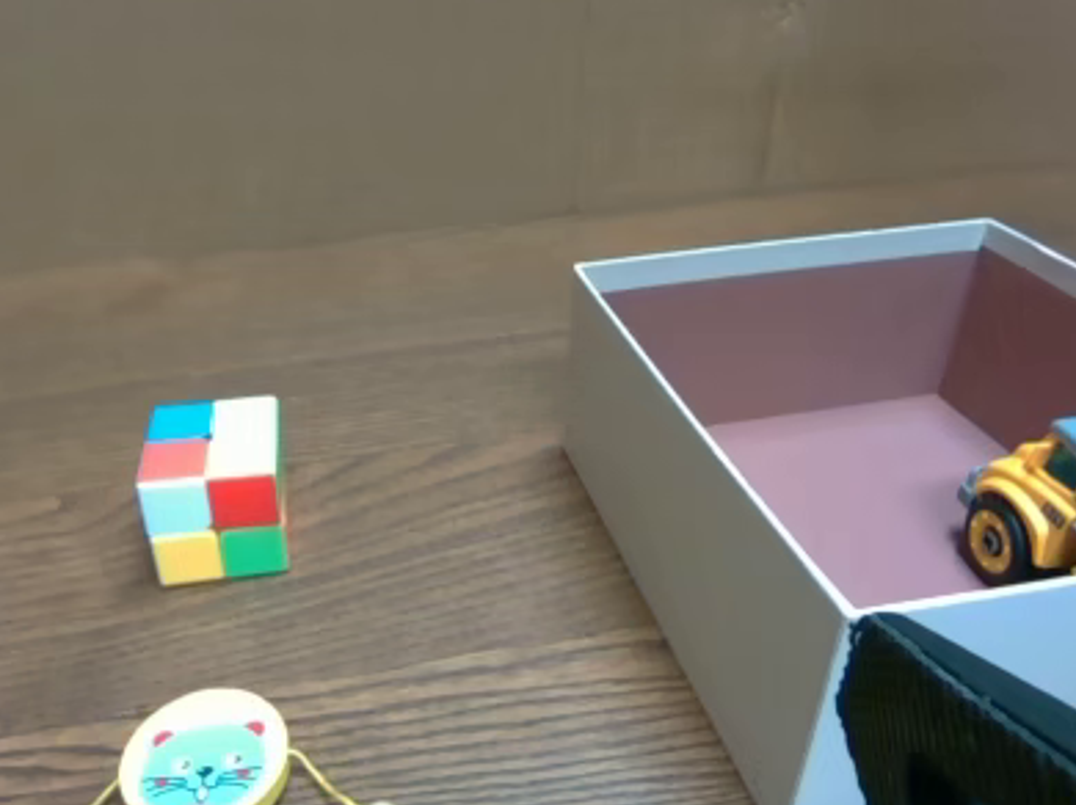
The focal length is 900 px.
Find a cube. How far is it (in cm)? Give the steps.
Location: (208, 459)
Edges: (205, 403), (215, 576)
Size in the image = √((215 − 205)² + (576 − 403)²) = 173 px
True size ≈ 6.6 cm
Distance = focal length × true size ÷ size in the image = 900 × 6.6 ÷ 173 = 34.3 cm
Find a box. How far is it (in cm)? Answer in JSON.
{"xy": [815, 368], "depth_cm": 41.0}
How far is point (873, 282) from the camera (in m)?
0.39
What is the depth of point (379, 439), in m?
0.42
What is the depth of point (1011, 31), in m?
0.63
